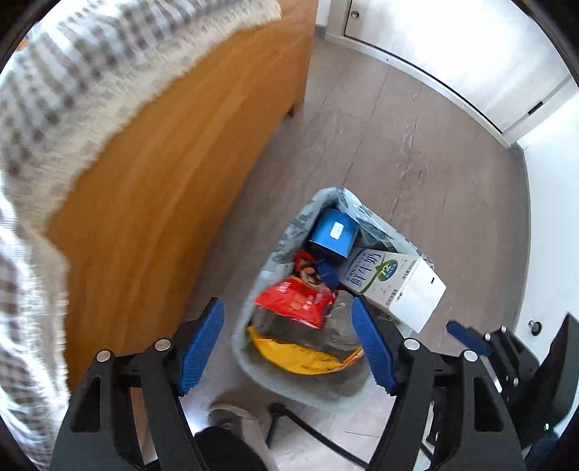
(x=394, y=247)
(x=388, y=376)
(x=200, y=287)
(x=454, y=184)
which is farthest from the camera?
(x=454, y=184)

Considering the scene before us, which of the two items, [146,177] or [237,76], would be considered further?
[237,76]

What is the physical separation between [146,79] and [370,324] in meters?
0.197

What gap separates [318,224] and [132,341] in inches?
12.78

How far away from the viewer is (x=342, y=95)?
56.7cm

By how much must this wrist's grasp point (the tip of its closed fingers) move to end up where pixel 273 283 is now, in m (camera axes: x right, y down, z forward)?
(-0.016, 0.018, 0.161)

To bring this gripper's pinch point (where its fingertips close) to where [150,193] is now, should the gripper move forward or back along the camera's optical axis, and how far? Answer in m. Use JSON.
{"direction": "forward", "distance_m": 0.050}

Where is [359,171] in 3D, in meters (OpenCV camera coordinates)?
(0.185, -0.182, 0.522)

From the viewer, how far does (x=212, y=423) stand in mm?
368

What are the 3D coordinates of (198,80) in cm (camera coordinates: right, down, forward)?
(-8.0, -14.8, 15.2)

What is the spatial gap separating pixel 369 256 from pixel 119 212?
33.4 centimetres

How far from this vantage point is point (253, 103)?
0.285m

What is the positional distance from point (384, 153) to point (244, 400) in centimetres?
72.4

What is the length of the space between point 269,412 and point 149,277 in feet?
1.390

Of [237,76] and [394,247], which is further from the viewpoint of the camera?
[394,247]

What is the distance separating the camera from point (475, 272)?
48.2 centimetres

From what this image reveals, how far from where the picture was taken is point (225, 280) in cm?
47.5

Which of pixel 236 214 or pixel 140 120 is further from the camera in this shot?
pixel 236 214

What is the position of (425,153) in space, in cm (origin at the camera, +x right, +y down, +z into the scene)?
(41.8, -27.2, 53.8)

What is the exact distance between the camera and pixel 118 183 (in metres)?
0.132

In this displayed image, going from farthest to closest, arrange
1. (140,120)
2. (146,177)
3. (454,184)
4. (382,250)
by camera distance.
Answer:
(454,184) → (382,250) → (146,177) → (140,120)

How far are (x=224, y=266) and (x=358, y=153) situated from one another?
1.436 feet

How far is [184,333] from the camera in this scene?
0.271 feet

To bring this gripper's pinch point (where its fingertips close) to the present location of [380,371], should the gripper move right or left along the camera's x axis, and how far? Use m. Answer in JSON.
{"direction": "right", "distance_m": 0.038}

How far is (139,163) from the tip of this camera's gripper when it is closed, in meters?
0.157

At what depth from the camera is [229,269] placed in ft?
1.571

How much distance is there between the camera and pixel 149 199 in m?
0.182
